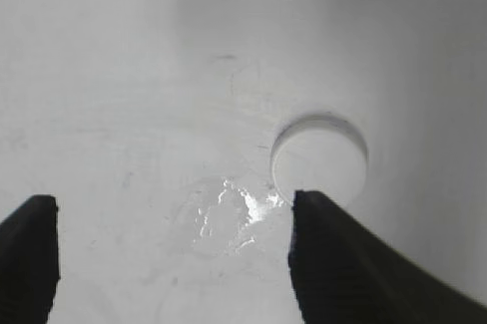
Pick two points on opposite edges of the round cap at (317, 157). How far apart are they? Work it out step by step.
Physical size ≈ 4.0 cm
Endpoints: (270, 155), (368, 160)
Size in pixels = √((368 − 270)² + (160 − 155)²) = 98 px
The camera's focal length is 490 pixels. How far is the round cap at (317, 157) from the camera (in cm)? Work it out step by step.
Depth = focal length × physical size / size in pixels = 490 × 4.0 / 98 = 20.0 cm
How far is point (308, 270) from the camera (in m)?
0.107
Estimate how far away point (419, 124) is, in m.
0.199
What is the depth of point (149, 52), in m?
0.220
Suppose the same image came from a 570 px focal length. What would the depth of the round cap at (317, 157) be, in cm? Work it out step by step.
Depth = focal length × physical size / size in pixels = 570 × 4.0 / 98 = 23.3 cm
